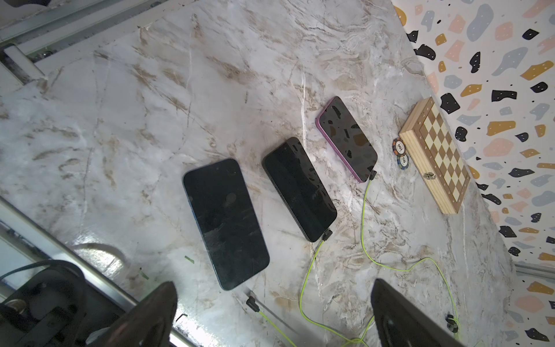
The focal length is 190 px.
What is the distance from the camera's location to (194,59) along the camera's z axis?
0.245 metres

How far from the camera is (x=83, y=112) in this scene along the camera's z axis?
0.638ft

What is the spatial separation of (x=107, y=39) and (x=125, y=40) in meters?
0.016

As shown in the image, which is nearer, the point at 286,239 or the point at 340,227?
the point at 286,239

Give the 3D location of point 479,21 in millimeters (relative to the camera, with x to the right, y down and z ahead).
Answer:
(437, -317, 415)

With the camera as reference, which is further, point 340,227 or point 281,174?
point 340,227

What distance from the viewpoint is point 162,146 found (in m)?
0.223

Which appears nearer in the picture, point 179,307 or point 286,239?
point 179,307

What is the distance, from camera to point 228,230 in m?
0.243

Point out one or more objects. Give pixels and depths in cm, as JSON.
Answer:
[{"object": "black-edged phone", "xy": [298, 189], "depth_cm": 29.2}]

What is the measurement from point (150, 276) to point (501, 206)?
959 mm

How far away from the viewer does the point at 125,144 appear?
20.8cm

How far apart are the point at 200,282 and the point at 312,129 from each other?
0.261 meters

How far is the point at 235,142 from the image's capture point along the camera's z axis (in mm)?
262

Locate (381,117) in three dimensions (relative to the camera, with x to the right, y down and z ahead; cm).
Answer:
(22.2, -12.2, 40.3)

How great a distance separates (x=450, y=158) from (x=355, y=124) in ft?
0.963

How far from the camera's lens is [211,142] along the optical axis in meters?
0.248

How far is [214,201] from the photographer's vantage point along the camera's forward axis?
0.236 meters
